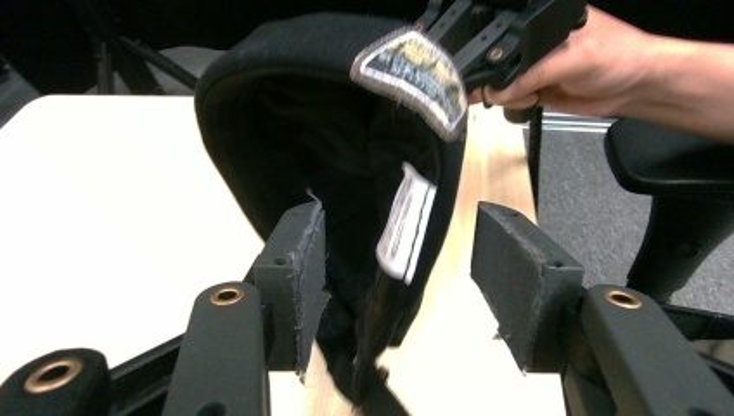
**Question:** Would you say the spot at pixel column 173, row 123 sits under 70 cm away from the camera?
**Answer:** yes

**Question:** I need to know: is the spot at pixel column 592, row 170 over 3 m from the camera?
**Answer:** no

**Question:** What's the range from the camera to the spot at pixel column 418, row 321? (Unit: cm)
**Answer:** 27.3 cm

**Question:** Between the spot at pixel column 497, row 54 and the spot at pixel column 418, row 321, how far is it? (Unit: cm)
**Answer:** 18.3 cm

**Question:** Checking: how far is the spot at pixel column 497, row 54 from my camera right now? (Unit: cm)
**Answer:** 19.2 cm

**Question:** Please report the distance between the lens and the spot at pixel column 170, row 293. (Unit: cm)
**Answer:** 30.0 cm

